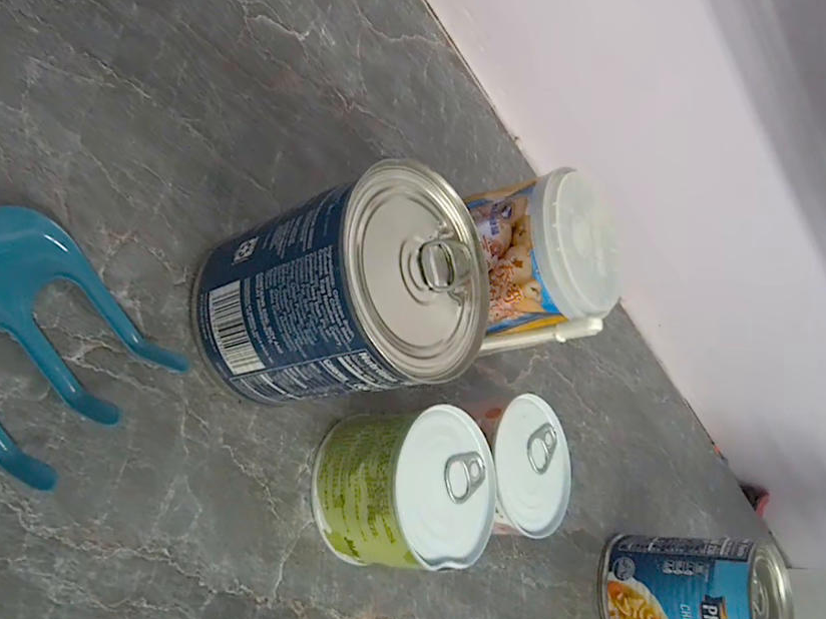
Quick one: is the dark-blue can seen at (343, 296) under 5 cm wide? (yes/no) No.
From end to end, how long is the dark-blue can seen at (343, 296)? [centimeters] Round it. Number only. 13
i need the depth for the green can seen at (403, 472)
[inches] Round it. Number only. 12
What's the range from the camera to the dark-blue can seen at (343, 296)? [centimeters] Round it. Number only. 24
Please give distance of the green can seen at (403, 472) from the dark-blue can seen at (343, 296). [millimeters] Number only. 105
